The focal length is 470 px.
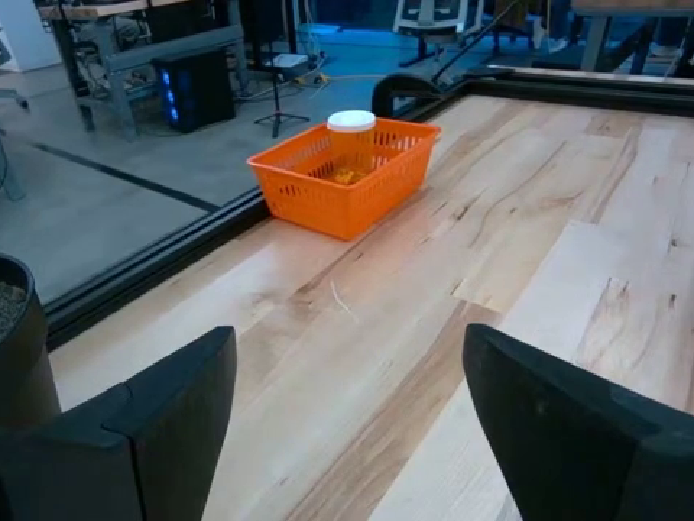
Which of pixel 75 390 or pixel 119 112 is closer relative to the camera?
pixel 75 390

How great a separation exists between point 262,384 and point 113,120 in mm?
3784

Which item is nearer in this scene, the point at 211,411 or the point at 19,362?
the point at 211,411

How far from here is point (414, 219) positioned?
41.9 cm

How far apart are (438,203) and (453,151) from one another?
0.130 m

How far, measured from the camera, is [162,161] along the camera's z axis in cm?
273.3

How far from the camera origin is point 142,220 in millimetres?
2139

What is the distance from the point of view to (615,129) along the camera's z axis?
22.71 inches

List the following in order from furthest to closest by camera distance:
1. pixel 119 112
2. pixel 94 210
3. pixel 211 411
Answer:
1. pixel 119 112
2. pixel 94 210
3. pixel 211 411

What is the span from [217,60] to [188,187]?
3.917 feet

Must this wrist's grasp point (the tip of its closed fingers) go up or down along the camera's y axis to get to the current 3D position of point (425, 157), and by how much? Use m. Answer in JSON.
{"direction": "up", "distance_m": 0.117}

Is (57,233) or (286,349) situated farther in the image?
(57,233)

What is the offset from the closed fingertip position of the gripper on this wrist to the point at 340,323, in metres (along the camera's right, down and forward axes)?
(-0.007, 0.021, 0.198)

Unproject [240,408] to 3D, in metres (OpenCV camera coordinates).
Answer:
(-0.059, 0.081, 0.251)

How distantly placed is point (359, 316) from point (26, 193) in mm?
2811

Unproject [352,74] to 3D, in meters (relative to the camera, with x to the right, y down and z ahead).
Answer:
(0.032, -1.552, 3.940)

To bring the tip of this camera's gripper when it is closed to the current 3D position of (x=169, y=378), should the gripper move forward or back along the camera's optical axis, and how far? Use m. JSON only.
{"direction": "back", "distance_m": 0.035}

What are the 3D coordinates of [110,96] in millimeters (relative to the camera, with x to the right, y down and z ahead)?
(-1657, -1149, 3153)

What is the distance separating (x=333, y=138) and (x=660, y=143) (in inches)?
14.29

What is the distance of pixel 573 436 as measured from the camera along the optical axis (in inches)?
2.75

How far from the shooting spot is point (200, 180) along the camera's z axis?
249.4cm

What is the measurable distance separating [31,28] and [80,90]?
157.4 cm

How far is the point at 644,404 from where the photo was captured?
2.74 inches

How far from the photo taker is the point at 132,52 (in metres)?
2.840

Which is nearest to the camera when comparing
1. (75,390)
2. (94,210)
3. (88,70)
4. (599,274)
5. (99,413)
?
(99,413)

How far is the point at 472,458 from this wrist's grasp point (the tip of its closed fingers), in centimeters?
14.8

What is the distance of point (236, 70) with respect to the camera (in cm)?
345.7
